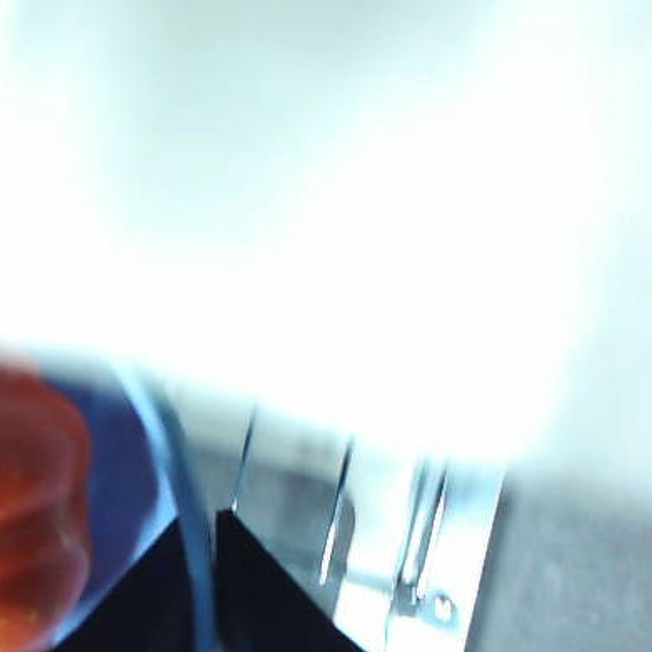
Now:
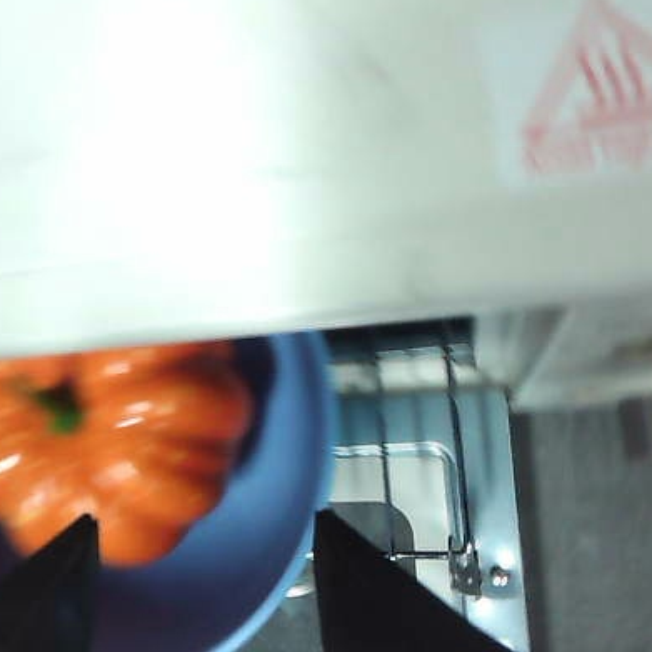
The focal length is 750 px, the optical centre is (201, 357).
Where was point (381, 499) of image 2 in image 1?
[332, 475]
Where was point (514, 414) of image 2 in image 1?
hidden
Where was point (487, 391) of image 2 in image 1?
hidden
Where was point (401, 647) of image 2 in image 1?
on the gripper
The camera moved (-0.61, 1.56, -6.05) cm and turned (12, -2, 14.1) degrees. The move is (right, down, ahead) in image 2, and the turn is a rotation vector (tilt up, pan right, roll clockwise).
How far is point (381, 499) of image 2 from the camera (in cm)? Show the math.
In image 1: (332, 475)
Lens distortion: small
With the camera's turn undone = (332, 475) rotated by (-12, 2, -14.1) degrees = (413, 602)
Disparity in y = 602 - 499 = 103 px
Pixels from centre = 602 - 357 = 245 px
Depth = (focal length * move down - pixels from centre * move ahead) / disparity = (750 * 1.56 - 245 * (-6.05)) / 103 = (1170 - (-1482.25)) / 103 = 2652.25 / 103 = 25.8 cm
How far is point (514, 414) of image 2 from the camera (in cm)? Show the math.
In image 1: hidden, so can't triangulate
Depth by eye ≈ 27.6 cm
